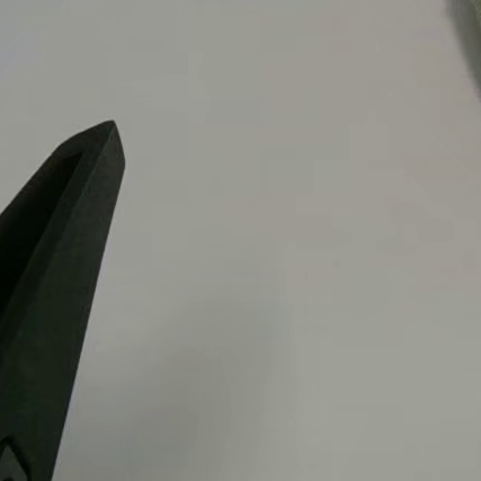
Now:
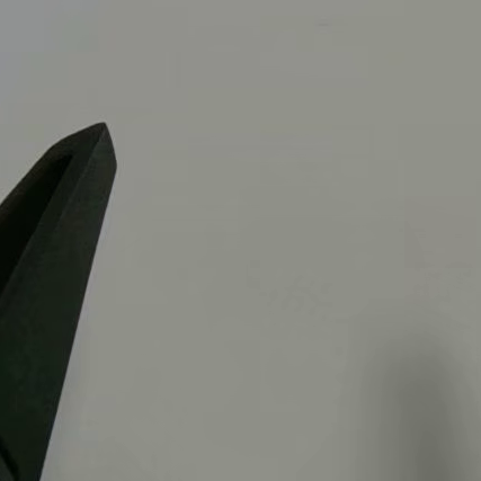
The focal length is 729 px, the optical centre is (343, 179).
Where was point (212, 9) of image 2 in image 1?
hidden
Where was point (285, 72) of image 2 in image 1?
[173, 390]
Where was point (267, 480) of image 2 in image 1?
out of view
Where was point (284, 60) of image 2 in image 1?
[169, 370]
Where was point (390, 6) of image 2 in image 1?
[259, 274]
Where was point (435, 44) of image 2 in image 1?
[307, 333]
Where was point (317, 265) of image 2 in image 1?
out of view
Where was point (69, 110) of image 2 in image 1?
out of view
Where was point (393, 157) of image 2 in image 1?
out of view
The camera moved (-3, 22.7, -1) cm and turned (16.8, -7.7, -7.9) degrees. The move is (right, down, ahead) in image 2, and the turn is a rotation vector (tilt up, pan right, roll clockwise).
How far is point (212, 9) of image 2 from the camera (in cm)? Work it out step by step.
Match in image 1: hidden, so can't triangulate
Depth: about 35.4 cm
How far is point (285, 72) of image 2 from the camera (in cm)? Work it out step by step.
Match in image 1: (173, 390)
Lens distortion: small
With the camera's turn undone = (173, 390) rotated by (-16.8, 7.7, 7.9) degrees = (212, 618)
Shift in y = 618 - 72 = 546 px
Pixels from centre = 618 - 179 = 439 px
Depth = (focal length * move down - pixels from centre * move ahead) / shift = (729 * 22.7 - 439 * (-1)) / 546 = (16548.3 - (-439)) / 546 = 16987.3 / 546 = 31.1 cm
